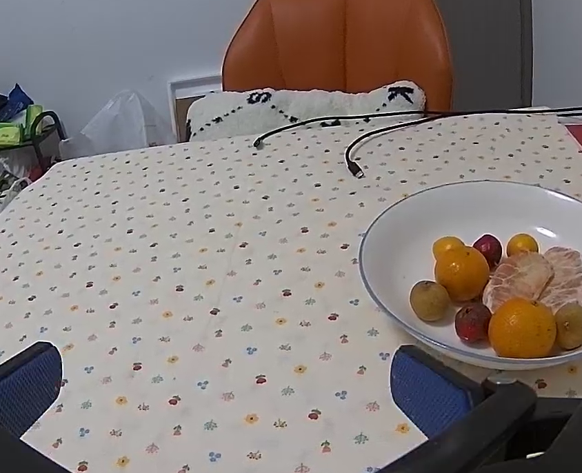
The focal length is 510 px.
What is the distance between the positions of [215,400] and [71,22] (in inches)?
73.63

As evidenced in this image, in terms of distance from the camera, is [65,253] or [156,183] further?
[156,183]

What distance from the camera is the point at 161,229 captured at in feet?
1.631

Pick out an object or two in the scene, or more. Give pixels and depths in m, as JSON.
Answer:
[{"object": "peeled citrus", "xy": [543, 280], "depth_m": 0.328}, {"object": "white plate", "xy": [574, 211], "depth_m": 0.372}]

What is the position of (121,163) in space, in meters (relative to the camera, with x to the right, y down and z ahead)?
(-0.227, -0.100, 0.665)

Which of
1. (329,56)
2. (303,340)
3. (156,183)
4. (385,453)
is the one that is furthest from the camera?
(329,56)

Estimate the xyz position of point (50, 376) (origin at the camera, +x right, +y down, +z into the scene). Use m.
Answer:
(-0.058, 0.035, 0.113)

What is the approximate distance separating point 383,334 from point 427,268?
7.2cm

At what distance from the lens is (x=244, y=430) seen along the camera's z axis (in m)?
0.287

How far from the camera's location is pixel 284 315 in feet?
1.223

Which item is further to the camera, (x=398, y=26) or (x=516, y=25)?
(x=516, y=25)

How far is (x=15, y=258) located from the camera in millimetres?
483

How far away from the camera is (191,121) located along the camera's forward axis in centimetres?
101.1

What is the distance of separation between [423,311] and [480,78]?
67.41 inches

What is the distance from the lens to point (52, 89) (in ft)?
6.165

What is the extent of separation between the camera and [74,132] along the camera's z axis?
1.979m

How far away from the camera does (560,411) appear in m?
0.082

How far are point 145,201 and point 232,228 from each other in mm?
130
